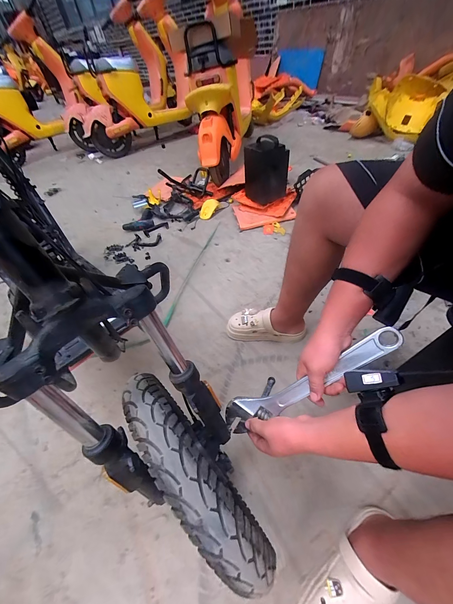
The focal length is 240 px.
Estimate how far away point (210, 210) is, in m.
1.487
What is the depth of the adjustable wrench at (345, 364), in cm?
43.4
